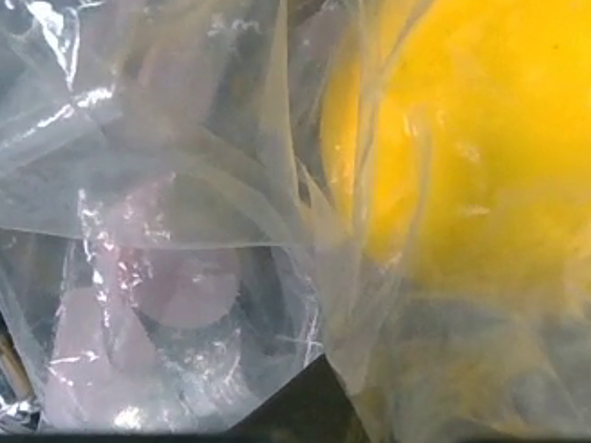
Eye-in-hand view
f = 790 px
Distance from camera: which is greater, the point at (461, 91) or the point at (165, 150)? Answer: The point at (165, 150).
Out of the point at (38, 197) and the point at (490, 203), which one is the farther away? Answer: The point at (38, 197).
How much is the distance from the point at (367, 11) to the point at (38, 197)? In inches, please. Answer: 3.7 in.
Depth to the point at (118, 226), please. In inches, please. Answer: 7.3 in.
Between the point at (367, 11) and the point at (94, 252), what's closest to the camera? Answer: The point at (367, 11).
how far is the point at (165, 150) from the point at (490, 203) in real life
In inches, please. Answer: 3.1 in.
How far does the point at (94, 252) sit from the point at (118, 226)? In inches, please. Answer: 0.5 in.
